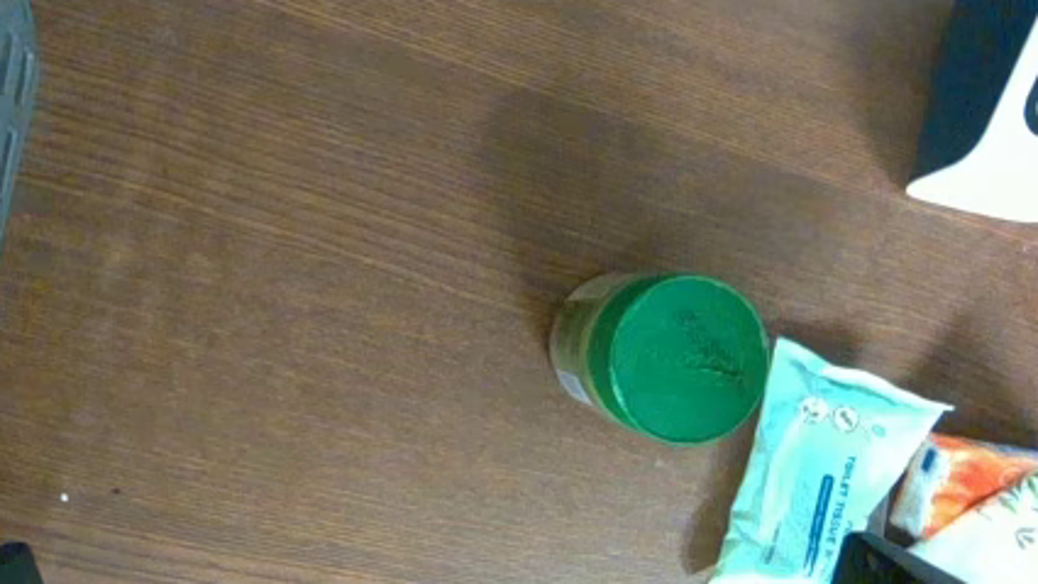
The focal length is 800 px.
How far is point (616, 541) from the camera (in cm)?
39.1
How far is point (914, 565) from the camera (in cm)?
8.4
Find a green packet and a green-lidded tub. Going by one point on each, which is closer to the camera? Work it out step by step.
Green packet: pixel (841, 426), depth ≈ 37.6 cm
Green-lidded tub: pixel (655, 335), depth ≈ 29.7 cm
Compare the depths: 29.7 < 37.6
Answer: green-lidded tub
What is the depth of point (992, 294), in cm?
42.0
